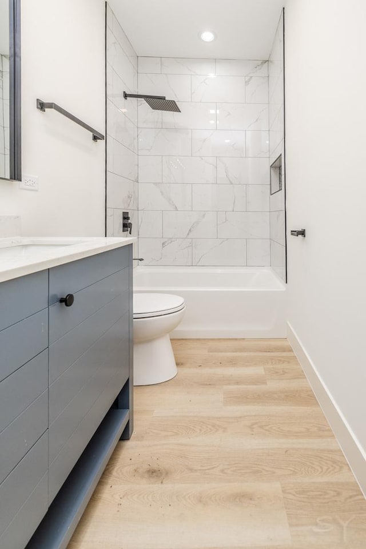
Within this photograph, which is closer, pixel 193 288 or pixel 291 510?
pixel 291 510

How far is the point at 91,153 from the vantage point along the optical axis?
2.36 metres

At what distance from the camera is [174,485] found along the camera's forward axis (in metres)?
1.21

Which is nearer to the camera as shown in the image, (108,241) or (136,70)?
(108,241)

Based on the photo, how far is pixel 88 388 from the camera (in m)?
1.00

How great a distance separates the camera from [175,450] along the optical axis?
1.41 metres

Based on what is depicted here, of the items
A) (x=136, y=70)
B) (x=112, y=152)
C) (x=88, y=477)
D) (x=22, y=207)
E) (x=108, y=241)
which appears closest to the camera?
(x=88, y=477)

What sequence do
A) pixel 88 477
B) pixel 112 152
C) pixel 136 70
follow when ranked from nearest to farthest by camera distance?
1. pixel 88 477
2. pixel 112 152
3. pixel 136 70

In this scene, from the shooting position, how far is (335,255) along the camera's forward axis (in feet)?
4.86

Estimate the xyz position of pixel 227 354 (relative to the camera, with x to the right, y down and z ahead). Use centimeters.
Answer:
(31, 56, 246)

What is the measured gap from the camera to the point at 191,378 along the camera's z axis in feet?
6.86

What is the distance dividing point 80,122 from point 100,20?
1.03 meters

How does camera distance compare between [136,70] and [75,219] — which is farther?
[136,70]

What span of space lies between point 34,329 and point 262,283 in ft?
9.57

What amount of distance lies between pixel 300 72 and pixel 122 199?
1633 millimetres

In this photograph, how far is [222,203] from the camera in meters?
3.61

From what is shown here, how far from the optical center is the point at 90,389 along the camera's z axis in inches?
39.8

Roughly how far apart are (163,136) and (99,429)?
9.79 ft

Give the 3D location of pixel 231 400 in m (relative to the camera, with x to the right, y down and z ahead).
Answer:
(0.25, 0.65, 1.82)

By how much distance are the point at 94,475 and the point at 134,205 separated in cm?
273

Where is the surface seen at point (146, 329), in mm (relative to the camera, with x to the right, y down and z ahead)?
(-193, 290, 1877)

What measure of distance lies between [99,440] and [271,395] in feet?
3.19

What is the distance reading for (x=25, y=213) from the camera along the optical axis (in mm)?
1595
